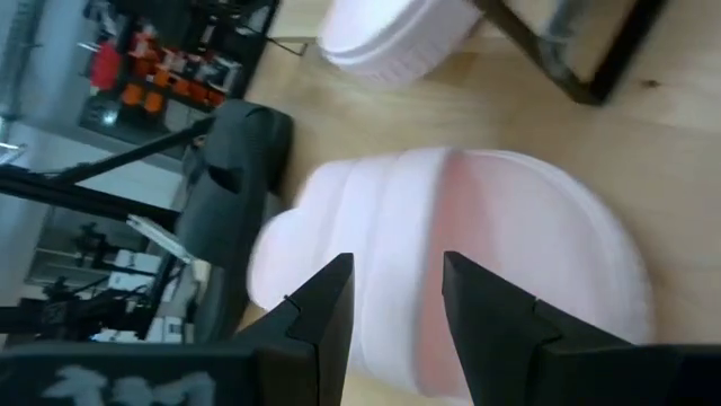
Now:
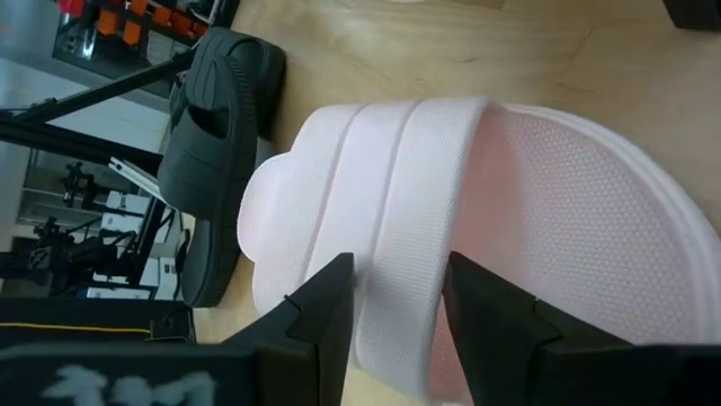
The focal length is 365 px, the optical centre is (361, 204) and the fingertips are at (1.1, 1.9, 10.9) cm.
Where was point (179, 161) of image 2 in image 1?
[199, 214]
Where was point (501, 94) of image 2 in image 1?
[465, 149]
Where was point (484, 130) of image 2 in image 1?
[454, 169]
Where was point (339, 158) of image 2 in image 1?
[339, 203]
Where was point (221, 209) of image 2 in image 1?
[233, 256]
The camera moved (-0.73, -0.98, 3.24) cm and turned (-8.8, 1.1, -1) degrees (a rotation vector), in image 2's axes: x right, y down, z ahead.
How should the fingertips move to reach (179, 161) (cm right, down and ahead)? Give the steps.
Same point in image 1: (199, 214)
Lens distortion: small
Corrected for the turn = (199, 214) rotated by (8.8, -1.1, 1) degrees = (189, 155)
Parallax in x = 189 − 179 = 10 px
Pixels from centre = 189 − 361 = -172 px
Depth = (focal length × move right − pixels from centre × move ahead) ÷ parallax = (365 × (-0.73) − (-172) × 3.24) ÷ 10 = (-266.45 − (-557.28)) ÷ 10 = 290.83 ÷ 10 = 29.1 cm
Right of the camera = (x − centre x) × depth ÷ focal length = (179 − 361) × 29.1 ÷ 365 = -14.5 cm
Down from the camera = (y − centre y) × depth ÷ focal length = (161 − 204) × 29.1 ÷ 365 = -3.4 cm
From the fingertips = (right, down, depth) − fingertips = (-14.5, -3.4, 29.1) − (1.1, 1.9, 10.9) = (-15.6, -5.3, 18.2) cm
Between the fingers? no
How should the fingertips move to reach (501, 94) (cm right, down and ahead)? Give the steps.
Same point in image 1: (465, 149)
Lens distortion: small
Corrected for the turn = (465, 149) rotated by (8.8, -1.1, 1) degrees = (462, 92)
Parallax in x = 462 − 501 = -39 px
Pixels from centre = 462 − 361 = 101 px
Depth = (focal length × move right − pixels from centre × move ahead) ÷ parallax = (365 × (-0.73) − 101 × 3.24) ÷ (-39) = (-266.45 − 327.24) ÷ (-39) = -593.69 ÷ (-39) = 15.2 cm
Right of the camera = (x − centre x) × depth ÷ focal length = (501 − 361) × 15.2 ÷ 365 = 5.8 cm
Down from the camera = (y − centre y) × depth ÷ focal length = (94 − 204) × 15.2 ÷ 365 = -4.6 cm
From the fingertips = (right, down, depth) − fingertips = (5.8, -4.6, 15.2) − (1.1, 1.9, 10.9) = (4.7, -6.5, 4.3) cm
Between the fingers? no
